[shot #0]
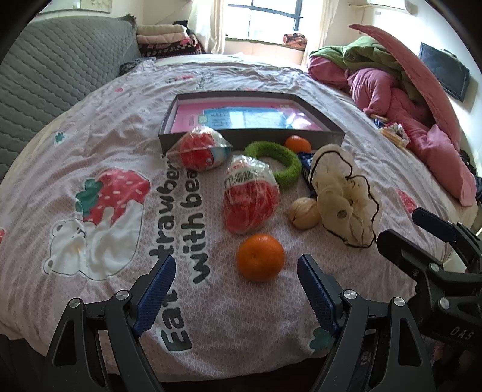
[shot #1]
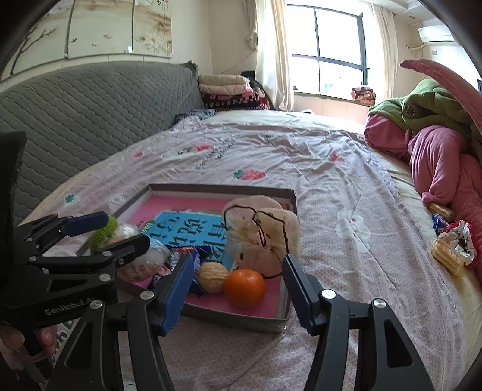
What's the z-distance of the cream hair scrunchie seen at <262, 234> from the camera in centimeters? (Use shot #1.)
19.7 centimeters
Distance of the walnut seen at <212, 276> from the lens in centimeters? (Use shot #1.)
17.3 centimeters
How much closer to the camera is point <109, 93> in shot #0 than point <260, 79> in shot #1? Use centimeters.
160.1 centimeters
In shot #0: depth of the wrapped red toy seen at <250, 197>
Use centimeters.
15.8 centimeters
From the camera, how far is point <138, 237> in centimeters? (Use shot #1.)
13.6 centimeters
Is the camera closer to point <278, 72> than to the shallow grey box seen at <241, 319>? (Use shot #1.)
no
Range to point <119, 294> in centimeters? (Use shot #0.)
6.8 centimeters
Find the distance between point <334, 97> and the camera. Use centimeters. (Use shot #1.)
208.3 centimeters
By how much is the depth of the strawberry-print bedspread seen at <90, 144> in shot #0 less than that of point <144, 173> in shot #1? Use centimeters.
20.9 centimeters
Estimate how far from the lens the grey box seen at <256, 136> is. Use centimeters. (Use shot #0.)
25.0 centimeters
